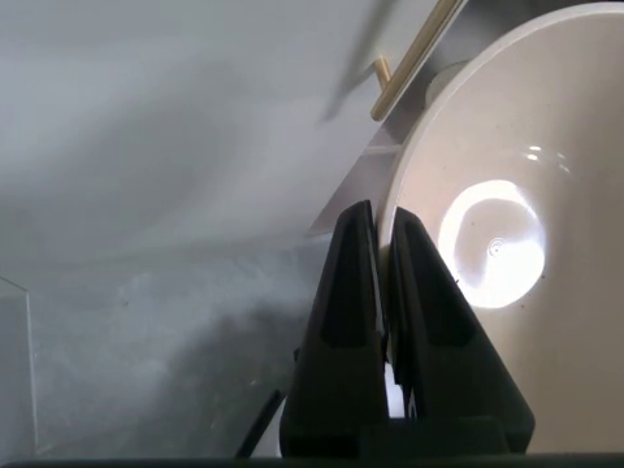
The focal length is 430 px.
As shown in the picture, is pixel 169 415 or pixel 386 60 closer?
pixel 386 60

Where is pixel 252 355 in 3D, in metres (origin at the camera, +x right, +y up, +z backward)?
(-0.105, -0.220, -0.775)

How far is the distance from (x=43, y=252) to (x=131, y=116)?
0.28 meters

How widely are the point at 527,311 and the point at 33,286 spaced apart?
2.098 feet

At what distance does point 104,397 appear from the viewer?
691 mm

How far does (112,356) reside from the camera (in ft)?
2.33

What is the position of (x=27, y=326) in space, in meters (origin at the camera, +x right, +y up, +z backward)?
(-0.433, -0.143, -0.680)

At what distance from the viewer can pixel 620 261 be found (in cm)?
17.0

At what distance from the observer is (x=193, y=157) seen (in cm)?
38.6

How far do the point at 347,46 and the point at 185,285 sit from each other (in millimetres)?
591

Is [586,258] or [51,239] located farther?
[51,239]

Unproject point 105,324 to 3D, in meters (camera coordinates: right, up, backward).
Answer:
(-0.337, -0.149, -0.723)

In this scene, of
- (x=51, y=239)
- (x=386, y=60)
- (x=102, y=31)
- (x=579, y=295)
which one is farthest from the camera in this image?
(x=51, y=239)

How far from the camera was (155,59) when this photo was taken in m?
0.27

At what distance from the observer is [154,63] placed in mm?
269

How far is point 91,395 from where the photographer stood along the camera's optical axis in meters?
0.69

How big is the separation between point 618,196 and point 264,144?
295mm

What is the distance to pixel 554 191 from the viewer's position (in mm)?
175

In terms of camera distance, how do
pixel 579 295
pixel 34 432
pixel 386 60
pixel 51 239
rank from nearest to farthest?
pixel 579 295
pixel 386 60
pixel 51 239
pixel 34 432

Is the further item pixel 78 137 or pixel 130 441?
pixel 130 441

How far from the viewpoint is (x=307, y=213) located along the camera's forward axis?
0.62m

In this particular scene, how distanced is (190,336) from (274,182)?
399 millimetres

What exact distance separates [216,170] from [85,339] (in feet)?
1.50
